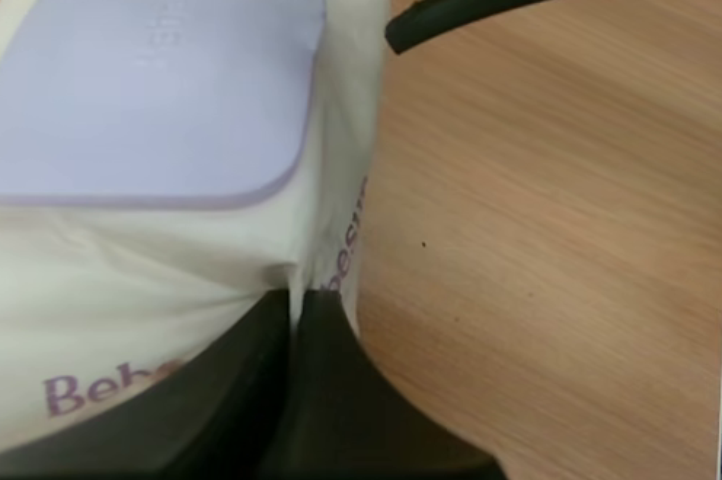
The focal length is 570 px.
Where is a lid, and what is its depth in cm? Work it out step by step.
Pixel: (149, 64)
Opposite edges: (3, 55), (313, 63)
Apparent size = √((313 - 3)² + (63 - 55)²) = 310 px
Actual size ≈ 7.2 cm
Depth = focal length · actual size / apparent size = 570 · 7.2 / 310 = 13.2 cm
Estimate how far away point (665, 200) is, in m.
0.25
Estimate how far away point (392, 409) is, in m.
0.07
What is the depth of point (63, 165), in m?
0.11
